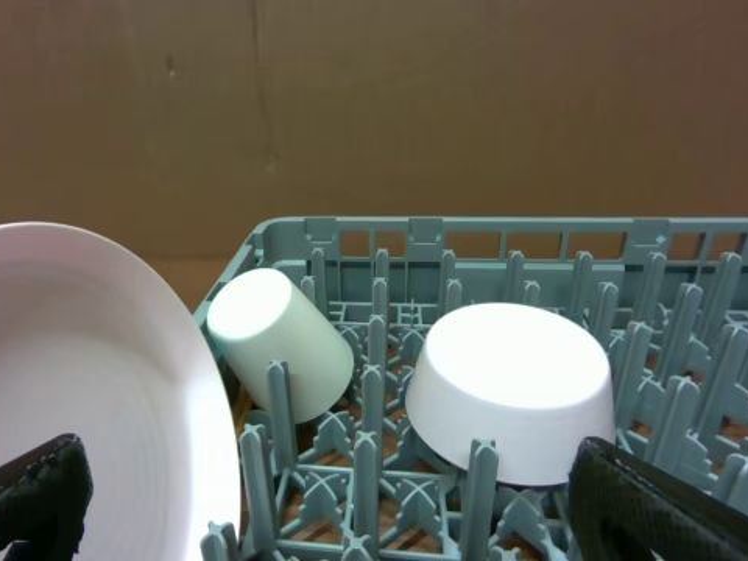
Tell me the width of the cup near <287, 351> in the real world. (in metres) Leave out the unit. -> 0.06
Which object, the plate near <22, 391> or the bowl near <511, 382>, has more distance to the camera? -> bowl
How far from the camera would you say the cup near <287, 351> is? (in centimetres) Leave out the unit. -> 30
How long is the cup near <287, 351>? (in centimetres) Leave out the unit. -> 10
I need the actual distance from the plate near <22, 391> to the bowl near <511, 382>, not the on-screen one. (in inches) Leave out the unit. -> 9
